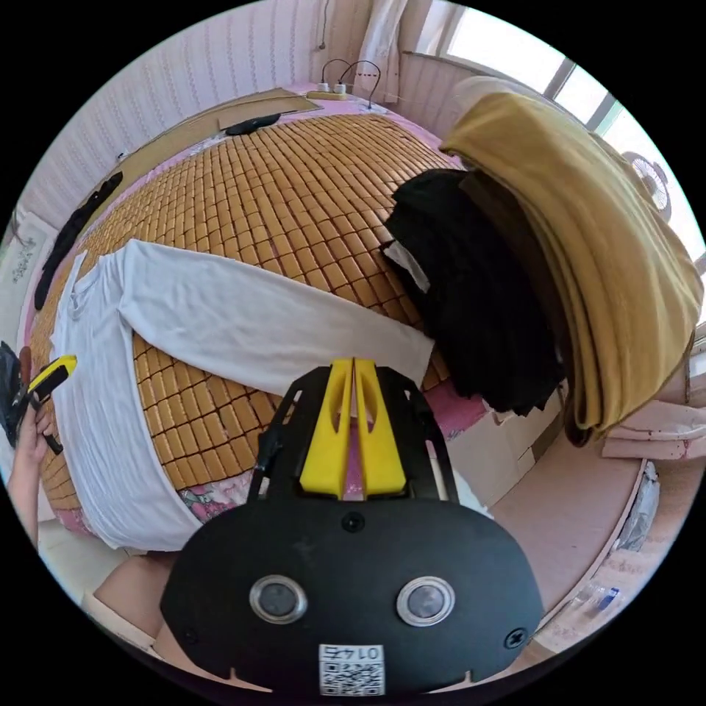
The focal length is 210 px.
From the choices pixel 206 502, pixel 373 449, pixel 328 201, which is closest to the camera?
pixel 373 449

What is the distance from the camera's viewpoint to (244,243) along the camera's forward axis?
23.6cm

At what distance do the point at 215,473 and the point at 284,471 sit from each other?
0.655 ft

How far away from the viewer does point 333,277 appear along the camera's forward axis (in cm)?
23.7

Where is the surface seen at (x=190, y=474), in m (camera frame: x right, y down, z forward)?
(-0.192, 0.133, 0.176)

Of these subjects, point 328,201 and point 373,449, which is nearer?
point 373,449

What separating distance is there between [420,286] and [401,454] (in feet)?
0.638

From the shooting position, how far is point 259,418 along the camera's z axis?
0.661 ft

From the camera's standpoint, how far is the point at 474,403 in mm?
234

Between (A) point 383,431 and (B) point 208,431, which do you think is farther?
(B) point 208,431

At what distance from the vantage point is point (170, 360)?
0.644 feet

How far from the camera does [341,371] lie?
10.5cm

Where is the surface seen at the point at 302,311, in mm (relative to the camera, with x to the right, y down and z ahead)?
(-57, -55, 223)

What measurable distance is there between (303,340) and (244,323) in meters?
0.072

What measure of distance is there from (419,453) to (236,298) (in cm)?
24.5

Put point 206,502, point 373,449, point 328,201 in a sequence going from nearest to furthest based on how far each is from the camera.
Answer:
point 373,449 < point 206,502 < point 328,201

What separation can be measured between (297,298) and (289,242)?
0.092m

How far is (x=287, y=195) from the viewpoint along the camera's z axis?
0.856ft

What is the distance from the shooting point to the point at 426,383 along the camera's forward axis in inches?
8.87

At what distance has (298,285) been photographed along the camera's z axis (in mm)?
227

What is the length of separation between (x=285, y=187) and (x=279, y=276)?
0.195 meters

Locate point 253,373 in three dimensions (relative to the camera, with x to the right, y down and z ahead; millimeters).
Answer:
(-106, 13, 205)

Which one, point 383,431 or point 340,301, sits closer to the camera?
point 383,431
